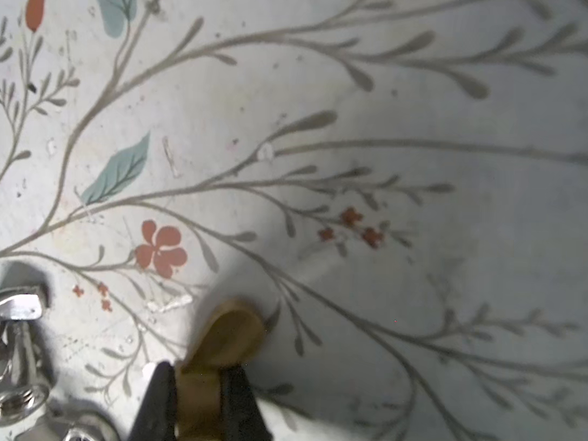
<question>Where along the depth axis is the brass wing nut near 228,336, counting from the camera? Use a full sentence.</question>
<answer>The photo places the brass wing nut near 228,336 at a depth of 9.2 centimeters.</answer>
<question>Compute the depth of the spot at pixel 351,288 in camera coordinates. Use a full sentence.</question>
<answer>The spot at pixel 351,288 sits 8.8 centimeters from the camera.</answer>
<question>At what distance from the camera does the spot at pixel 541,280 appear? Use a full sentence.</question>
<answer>From where the picture was taken, the spot at pixel 541,280 is about 8.1 centimeters away.</answer>
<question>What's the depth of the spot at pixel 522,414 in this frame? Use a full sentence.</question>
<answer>The spot at pixel 522,414 sits 9.0 centimeters from the camera.</answer>
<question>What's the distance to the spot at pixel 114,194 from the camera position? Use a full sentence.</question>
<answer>From where the picture was taken, the spot at pixel 114,194 is about 9.1 centimeters away.</answer>
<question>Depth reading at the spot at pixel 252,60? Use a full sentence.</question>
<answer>The spot at pixel 252,60 is at a depth of 7.5 centimeters.</answer>
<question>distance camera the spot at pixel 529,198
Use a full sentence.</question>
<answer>From where the picture was taken, the spot at pixel 529,198 is about 7.7 centimeters away.</answer>
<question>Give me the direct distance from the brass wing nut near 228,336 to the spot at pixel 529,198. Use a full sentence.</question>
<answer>Going straight from the brass wing nut near 228,336 to the spot at pixel 529,198 covers 6.7 centimeters.</answer>
